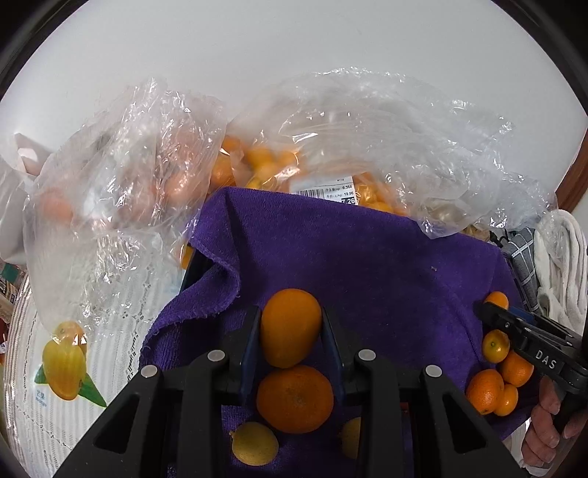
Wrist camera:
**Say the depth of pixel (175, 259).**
12.5 cm

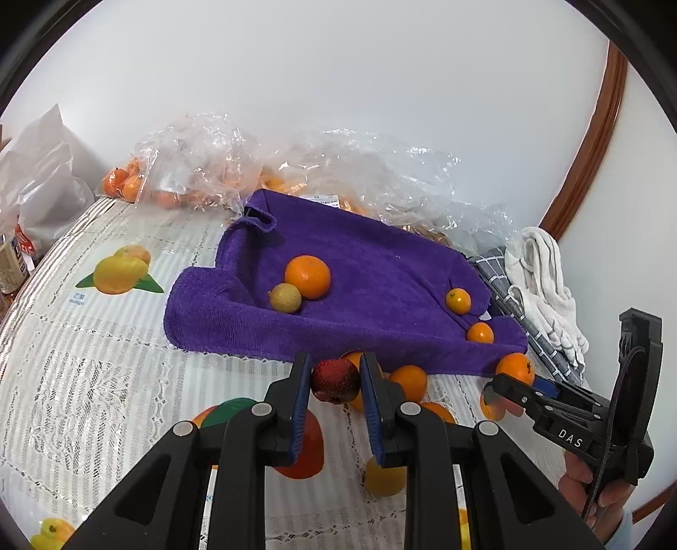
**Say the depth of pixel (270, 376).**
16.5 cm

